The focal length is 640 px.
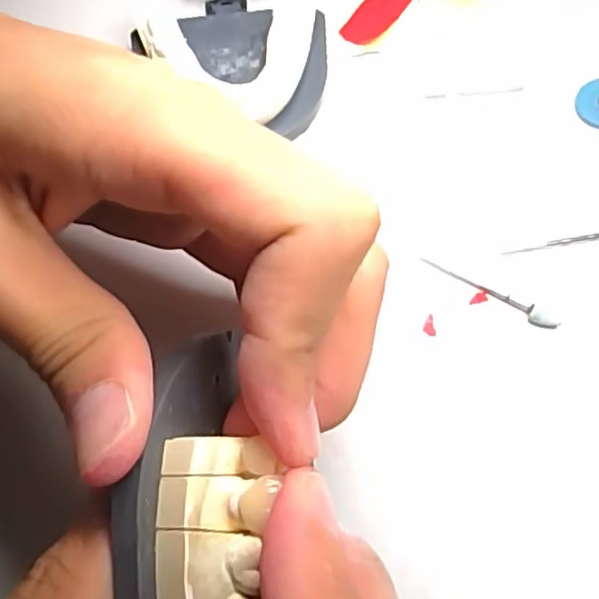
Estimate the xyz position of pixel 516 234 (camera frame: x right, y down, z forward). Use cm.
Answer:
(7.1, -2.2, 21.4)

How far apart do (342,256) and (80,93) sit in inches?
2.06

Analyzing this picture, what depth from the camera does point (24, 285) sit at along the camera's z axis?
119 millimetres

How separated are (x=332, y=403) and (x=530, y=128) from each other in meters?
0.149

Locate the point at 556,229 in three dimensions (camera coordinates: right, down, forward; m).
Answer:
(0.085, -0.024, 0.214)

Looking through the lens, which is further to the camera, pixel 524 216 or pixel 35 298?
pixel 524 216

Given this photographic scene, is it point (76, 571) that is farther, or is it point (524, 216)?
point (524, 216)

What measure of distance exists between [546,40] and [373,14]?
0.067 m

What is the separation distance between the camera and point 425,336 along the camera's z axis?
0.203 meters

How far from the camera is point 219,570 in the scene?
4.52 inches

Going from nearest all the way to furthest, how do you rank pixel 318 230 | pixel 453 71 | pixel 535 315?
pixel 318 230, pixel 535 315, pixel 453 71

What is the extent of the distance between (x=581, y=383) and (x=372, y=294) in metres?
0.096

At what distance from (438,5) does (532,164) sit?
0.256 feet

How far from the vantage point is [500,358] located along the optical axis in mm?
202

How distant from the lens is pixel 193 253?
182mm

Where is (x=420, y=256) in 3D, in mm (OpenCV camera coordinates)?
(39, -15, 211)

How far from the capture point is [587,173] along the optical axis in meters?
0.223

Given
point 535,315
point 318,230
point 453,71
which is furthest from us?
point 453,71

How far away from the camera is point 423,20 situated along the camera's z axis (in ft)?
0.808

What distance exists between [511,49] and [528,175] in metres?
0.055

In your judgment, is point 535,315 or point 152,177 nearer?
point 152,177

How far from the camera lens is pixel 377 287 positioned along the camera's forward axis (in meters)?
0.138

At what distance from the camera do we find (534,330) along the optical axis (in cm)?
20.3
